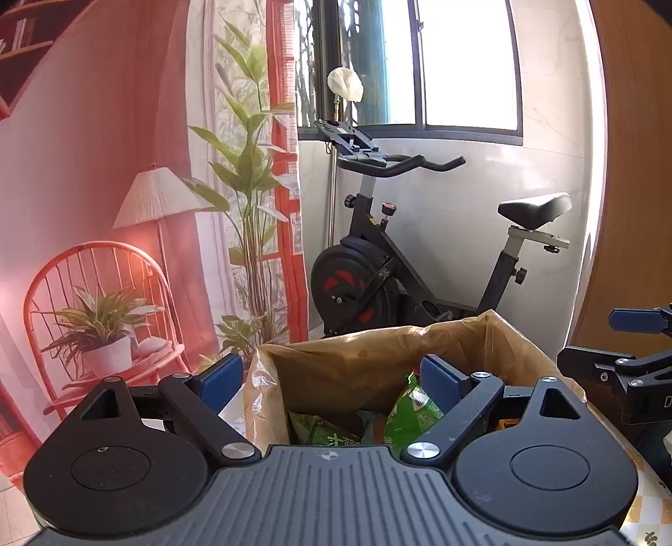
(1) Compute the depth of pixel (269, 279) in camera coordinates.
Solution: Approximately 99.4 centimeters.
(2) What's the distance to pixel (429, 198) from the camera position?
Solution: Approximately 125.5 centimeters.
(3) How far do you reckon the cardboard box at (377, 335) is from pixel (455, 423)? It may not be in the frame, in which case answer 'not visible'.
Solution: Approximately 28.9 centimeters.
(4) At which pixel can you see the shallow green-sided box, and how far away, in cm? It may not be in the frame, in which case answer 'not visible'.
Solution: not visible
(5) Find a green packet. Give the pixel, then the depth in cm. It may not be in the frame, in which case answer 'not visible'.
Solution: (411, 416), 26.4 centimeters
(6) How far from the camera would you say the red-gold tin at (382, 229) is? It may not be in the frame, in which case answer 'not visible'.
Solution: not visible
